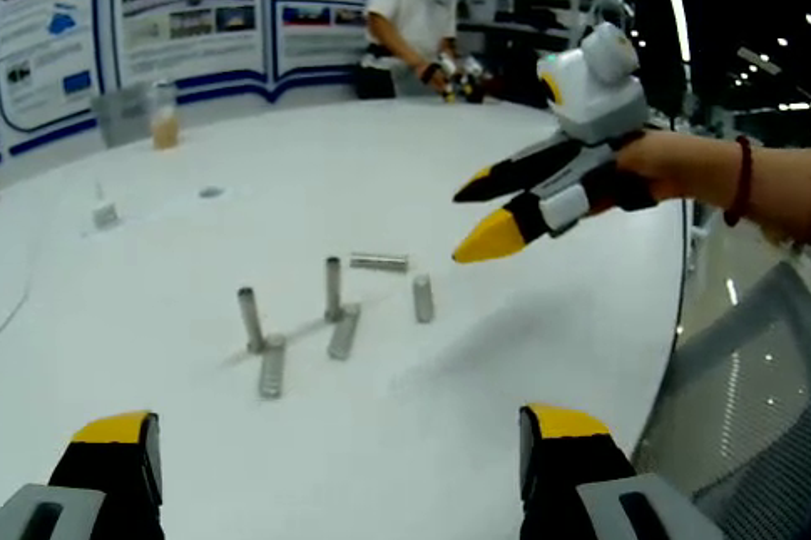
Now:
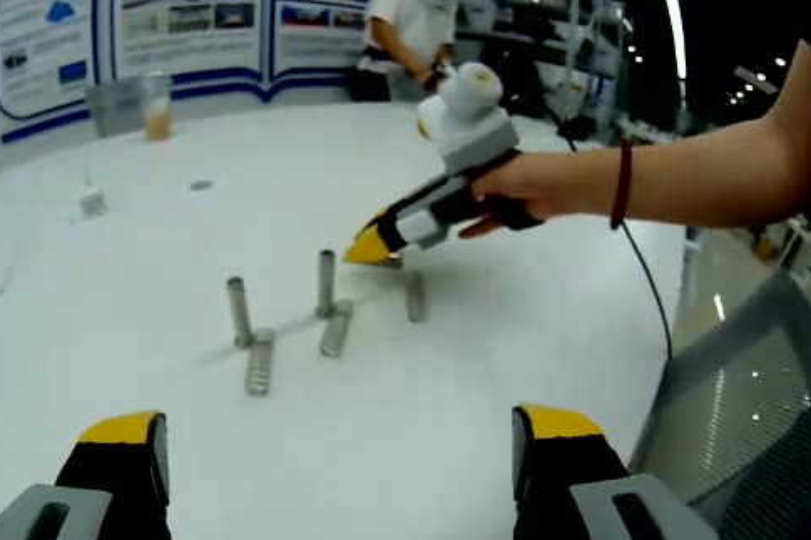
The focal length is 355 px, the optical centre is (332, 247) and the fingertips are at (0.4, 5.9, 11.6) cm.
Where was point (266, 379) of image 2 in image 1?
[278, 383]
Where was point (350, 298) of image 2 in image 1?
[357, 301]
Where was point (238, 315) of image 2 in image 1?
[250, 322]
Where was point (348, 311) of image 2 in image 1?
[355, 314]
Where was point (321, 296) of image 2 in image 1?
[329, 301]
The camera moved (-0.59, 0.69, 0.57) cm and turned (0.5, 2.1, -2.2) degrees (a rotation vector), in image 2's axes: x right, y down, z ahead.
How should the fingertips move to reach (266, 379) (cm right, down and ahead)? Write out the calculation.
In image 1: (278, 383)
Lens distortion: small
With the camera's turn undone = (278, 383) rotated by (-0.5, -2.1, 2.2) degrees = (259, 385)
Shift in x = 259 - 266 = -7 px, too small to triangulate
Estimated depth ≈ 22.8 cm
Right of the camera ≈ -4.5 cm
Down from the camera ≈ 9.0 cm
From the fingertips = (right, down, depth) - fingertips = (-4.5, 9.0, 22.8) - (0.4, 5.9, 11.6) = (-4.9, 3.1, 11.2) cm
Between the fingers? no
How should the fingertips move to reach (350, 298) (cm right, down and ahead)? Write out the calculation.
In image 1: (357, 301)
Lens distortion: small
With the camera's turn undone = (357, 301) rotated by (-0.5, -2.1, 2.2) degrees = (342, 305)
Shift in x = 342 - 350 = -8 px, too small to triangulate
Estimated depth ≈ 30.7 cm
Right of the camera = (x - centre x) · depth / focal length = (350 - 332) · 30.7 / 355 = 1.6 cm
Down from the camera = (y - centre y) · depth / focal length = (298 - 247) · 30.7 / 355 = 4.4 cm
From the fingertips = (right, down, depth) - fingertips = (1.6, 4.4, 30.7) - (0.4, 5.9, 11.6) = (1.2, -1.5, 19.1) cm
Between the fingers? no
